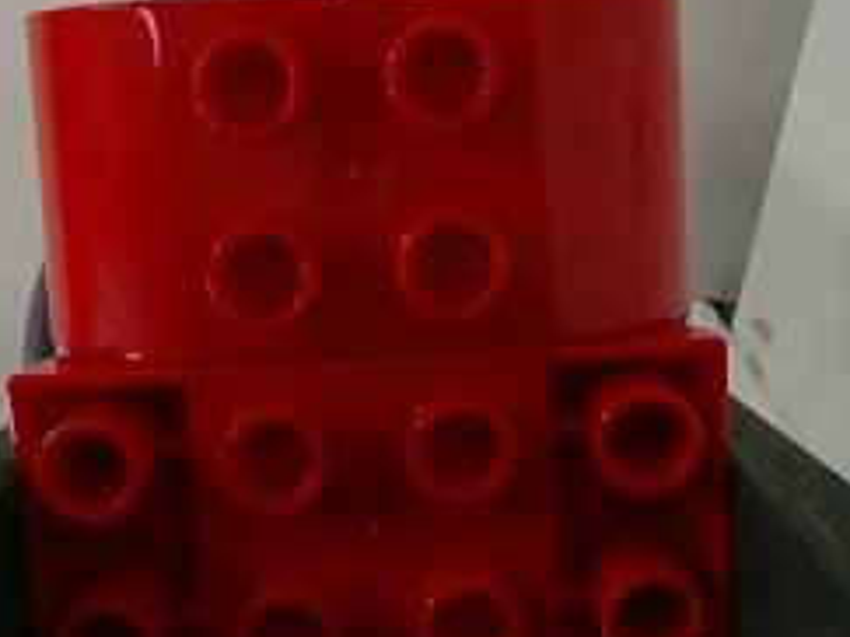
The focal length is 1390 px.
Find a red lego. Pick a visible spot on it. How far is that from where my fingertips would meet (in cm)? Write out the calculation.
Where the fingertips would meet: pixel (391, 423), depth ~ 14.9 cm
Red lego: pixel (438, 523), depth ~ 11.9 cm
Ahead = object depth - fingertip depth = 11.9 - 14.9 = -3.0 cm
Right of the fingertips ~ 0.5 cm
Down from the fingertips ~ 0.5 cm
Straight-line distance = sqrt(ahead**2 + right**2 + down**2) = sqrt((-3.0)**2 + 0.5**2 + 0.5**2) = 3.1 cm
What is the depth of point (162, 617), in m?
0.12
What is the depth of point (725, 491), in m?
0.12
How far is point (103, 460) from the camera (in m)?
0.12
